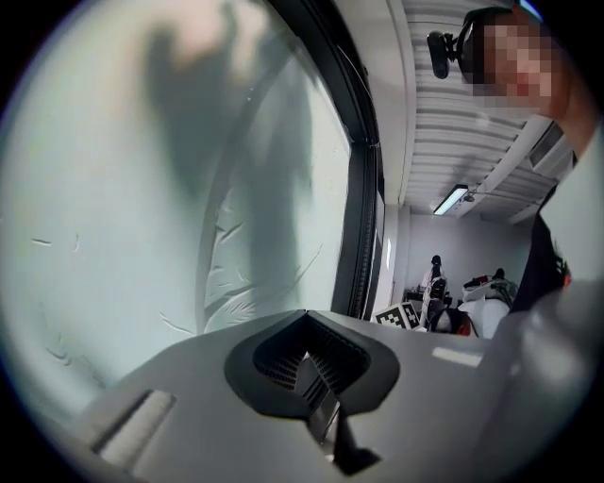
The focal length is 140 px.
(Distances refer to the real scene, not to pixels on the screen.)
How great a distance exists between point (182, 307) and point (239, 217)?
102 millimetres

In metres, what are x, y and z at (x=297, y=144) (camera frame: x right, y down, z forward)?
(-0.007, -0.162, 0.214)

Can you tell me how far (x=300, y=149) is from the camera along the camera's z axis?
0.734 ft

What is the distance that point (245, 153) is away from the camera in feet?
0.452

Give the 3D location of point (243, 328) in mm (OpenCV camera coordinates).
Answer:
(-34, 52, 72)

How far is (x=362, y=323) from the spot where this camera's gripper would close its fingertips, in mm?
44

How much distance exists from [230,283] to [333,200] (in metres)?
0.318

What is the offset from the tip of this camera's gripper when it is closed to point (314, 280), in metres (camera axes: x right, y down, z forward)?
(0.020, 0.036, 0.198)

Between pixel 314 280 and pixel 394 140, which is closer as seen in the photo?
pixel 314 280

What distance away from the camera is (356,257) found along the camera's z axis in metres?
0.426

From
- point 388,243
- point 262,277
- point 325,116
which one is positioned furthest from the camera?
point 388,243

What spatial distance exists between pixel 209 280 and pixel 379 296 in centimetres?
303.1

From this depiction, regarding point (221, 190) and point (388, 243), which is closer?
point (221, 190)

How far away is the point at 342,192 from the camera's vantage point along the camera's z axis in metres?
0.428

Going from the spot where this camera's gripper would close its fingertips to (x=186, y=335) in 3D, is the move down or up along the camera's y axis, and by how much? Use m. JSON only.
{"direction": "down", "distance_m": 0.034}

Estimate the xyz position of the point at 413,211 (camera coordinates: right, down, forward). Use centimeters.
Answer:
(268.6, -69.0, 288.9)

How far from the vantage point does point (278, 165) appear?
0.604 ft

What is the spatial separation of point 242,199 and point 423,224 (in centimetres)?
395.0

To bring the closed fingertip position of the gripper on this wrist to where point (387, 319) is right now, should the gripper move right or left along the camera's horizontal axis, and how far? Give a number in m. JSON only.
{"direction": "right", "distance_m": 0.162}

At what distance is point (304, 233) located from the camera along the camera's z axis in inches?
10.06

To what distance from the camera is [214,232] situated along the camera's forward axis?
0.121 meters

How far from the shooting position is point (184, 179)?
0.301ft

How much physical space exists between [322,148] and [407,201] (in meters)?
3.393

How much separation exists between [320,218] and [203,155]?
245 millimetres

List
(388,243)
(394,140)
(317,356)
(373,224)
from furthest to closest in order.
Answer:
(388,243) > (394,140) > (373,224) > (317,356)

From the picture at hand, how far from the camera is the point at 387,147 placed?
1.400m

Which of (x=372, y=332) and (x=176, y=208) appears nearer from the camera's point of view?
(x=372, y=332)
